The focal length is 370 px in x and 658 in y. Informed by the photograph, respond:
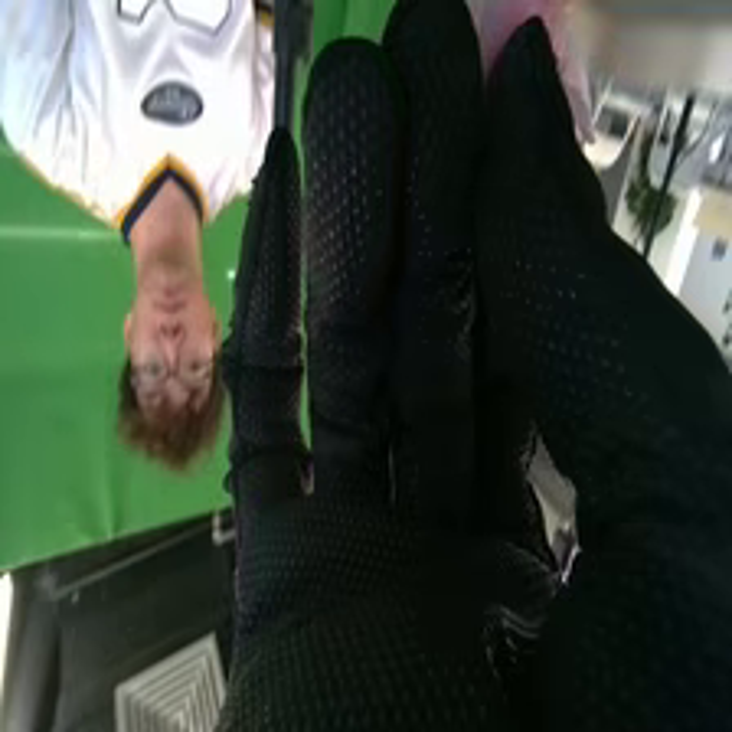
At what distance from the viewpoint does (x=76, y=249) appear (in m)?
0.888

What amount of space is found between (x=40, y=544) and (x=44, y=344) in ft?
1.059

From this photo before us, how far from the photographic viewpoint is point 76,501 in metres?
1.013

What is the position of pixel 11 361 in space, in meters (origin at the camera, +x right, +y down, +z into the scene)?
(-0.857, -0.003, 0.876)

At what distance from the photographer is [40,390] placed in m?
0.918

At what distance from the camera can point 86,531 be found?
1.042 m

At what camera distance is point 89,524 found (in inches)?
41.11

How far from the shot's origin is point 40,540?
3.232ft

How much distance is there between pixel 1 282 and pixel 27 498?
1.071 ft

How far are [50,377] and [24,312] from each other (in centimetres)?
10.5

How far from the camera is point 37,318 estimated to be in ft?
2.891

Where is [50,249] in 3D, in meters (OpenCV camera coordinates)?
(-0.752, -0.150, 0.862)

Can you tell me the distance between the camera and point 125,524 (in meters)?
1.102

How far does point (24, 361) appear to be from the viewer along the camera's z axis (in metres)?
0.888

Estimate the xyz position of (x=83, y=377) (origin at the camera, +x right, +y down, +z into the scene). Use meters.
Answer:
(-0.751, 0.021, 0.959)
